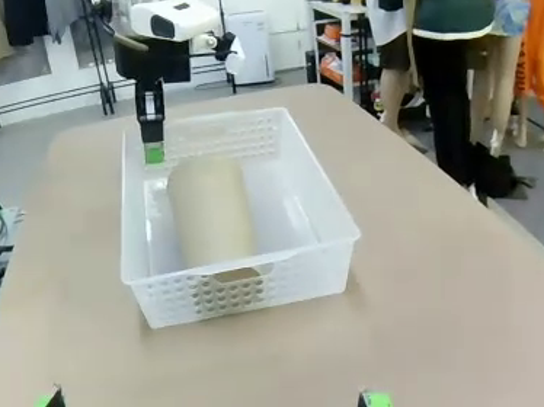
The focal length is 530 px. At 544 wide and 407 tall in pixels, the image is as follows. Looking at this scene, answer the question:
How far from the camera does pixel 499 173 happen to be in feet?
7.585

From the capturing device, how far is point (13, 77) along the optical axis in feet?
12.350

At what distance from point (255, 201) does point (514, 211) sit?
1.902 meters

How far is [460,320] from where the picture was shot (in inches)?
18.10

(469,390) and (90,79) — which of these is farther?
(90,79)

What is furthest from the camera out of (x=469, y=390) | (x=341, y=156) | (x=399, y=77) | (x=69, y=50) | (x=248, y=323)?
(x=69, y=50)

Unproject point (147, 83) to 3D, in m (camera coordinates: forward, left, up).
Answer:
(0.561, 0.134, 0.134)

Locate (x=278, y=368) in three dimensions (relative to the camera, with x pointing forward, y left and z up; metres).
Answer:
(0.427, -0.007, -0.137)

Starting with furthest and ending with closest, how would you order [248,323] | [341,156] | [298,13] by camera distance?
[298,13]
[341,156]
[248,323]

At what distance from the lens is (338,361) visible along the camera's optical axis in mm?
430

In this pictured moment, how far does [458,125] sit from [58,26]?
116.90 inches

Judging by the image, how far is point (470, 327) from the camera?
45.0cm

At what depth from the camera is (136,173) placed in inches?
25.46

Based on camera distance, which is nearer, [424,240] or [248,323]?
[248,323]

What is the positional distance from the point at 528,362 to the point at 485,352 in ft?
0.134

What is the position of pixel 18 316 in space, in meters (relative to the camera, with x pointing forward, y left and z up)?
(0.507, 0.268, -0.117)

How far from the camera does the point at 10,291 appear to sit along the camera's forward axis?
0.549 metres

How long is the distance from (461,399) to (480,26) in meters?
1.784

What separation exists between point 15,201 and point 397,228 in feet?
8.628

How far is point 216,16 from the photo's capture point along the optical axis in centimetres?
54.2

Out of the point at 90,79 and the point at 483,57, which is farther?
the point at 90,79

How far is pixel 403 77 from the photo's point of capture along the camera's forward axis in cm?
244.7

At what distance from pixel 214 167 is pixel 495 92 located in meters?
2.048
